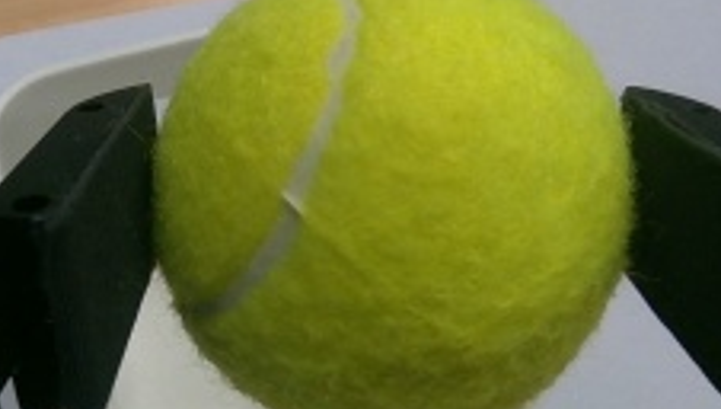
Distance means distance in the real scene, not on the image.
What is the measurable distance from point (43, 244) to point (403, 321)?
4.1cm

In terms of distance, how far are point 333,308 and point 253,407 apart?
0.546 ft

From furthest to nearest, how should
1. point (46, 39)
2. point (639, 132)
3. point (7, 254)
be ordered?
point (46, 39), point (639, 132), point (7, 254)

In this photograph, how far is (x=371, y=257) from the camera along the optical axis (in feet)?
0.263

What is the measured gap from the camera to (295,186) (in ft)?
0.269

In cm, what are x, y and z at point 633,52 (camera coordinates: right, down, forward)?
(13.5, -7.5, 34.6)

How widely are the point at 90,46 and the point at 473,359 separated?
11.21 inches

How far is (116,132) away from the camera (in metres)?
0.091

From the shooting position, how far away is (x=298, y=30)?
8.7 centimetres

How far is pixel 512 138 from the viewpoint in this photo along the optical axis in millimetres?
82

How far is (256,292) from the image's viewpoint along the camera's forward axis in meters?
0.086

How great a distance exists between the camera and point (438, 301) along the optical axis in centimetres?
8.1

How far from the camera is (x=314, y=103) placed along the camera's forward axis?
0.269 ft

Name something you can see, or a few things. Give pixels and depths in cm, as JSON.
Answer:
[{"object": "ball", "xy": [390, 196], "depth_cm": 8.0}]

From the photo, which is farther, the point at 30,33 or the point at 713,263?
the point at 30,33

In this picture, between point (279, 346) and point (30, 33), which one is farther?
point (30, 33)

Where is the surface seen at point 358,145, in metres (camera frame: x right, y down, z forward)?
(0.000, -0.007, 0.080)

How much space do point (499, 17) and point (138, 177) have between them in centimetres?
5.4
